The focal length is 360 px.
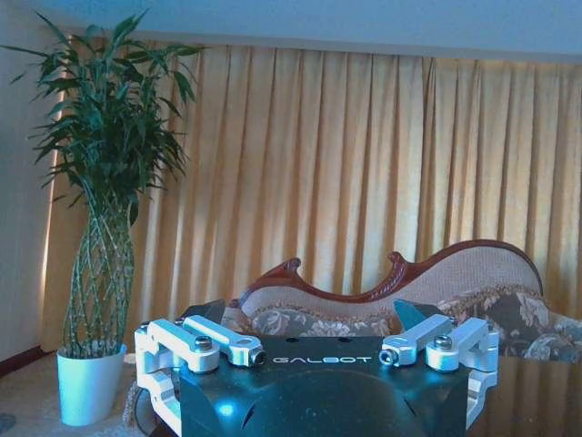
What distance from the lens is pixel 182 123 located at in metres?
2.58

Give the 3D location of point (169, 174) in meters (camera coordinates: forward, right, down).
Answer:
(2.566, -0.881, -0.350)

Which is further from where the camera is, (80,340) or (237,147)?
(237,147)

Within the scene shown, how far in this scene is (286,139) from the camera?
255.2 cm

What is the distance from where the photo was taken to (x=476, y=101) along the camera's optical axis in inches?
100.15

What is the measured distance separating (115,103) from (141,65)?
60.7cm

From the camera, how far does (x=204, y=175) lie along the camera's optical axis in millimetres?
2564

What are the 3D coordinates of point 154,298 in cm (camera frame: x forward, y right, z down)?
(252.6, -97.9, 53.2)

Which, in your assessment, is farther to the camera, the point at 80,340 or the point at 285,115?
the point at 285,115

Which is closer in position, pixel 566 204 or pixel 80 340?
pixel 80 340

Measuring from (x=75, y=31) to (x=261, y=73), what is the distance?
1288 mm

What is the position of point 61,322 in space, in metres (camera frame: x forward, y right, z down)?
(2.488, -1.621, 0.700)

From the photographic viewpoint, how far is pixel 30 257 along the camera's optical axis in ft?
7.88

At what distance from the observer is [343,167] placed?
2.54 meters

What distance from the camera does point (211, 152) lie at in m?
2.57

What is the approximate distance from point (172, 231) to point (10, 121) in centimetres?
117.0

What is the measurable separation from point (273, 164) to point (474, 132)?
145.0 centimetres

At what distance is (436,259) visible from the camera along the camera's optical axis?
1.99 m

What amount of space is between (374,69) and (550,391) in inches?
93.39

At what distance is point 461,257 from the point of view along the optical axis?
1.96 meters

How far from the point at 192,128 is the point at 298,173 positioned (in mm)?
834
